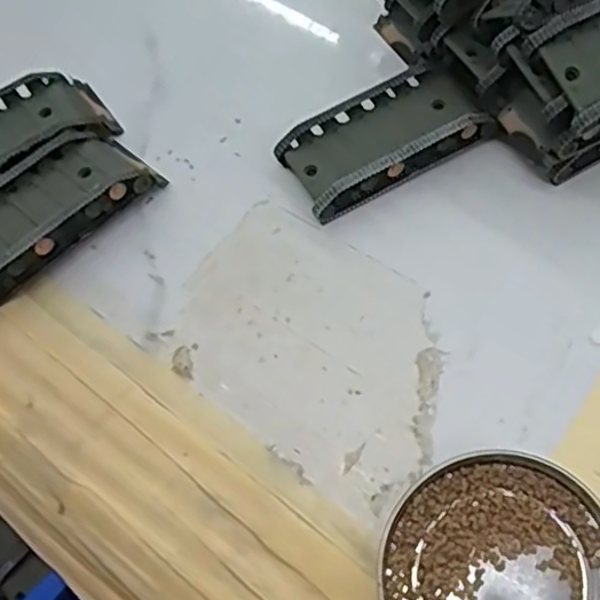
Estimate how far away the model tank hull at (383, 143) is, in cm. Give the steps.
Endpoints: (299, 181), (469, 92)
Real size ≈ 8.7 cm
Apparent size = √((469 - 299)² + (181 - 92)²) = 192 px
Focal length ≈ 710 px
Depth = focal length × real size / apparent size = 710 × 8.7 / 192 = 32.2 cm
